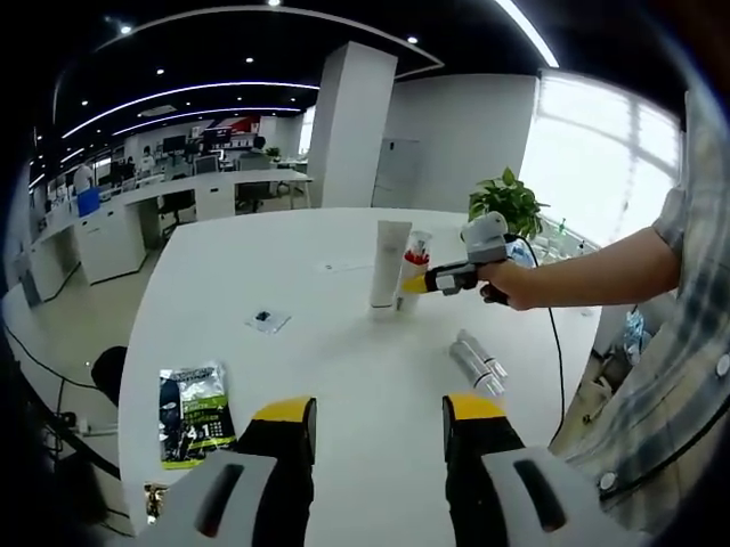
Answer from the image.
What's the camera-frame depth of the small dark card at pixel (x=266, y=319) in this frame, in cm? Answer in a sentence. In camera coordinates, the small dark card at pixel (x=266, y=319) has a depth of 39.7 cm.
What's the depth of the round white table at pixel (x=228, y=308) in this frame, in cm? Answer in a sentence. In camera coordinates, the round white table at pixel (x=228, y=308) has a depth of 40.1 cm.
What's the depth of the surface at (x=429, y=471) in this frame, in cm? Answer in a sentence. In camera coordinates, the surface at (x=429, y=471) has a depth of 21.6 cm.
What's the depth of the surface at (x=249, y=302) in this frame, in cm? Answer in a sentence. In camera coordinates, the surface at (x=249, y=302) has a depth of 42.8 cm.
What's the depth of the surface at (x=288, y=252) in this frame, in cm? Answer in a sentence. In camera coordinates, the surface at (x=288, y=252) has a depth of 63.7 cm.
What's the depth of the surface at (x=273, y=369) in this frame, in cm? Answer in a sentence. In camera coordinates, the surface at (x=273, y=369) has a depth of 31.0 cm.
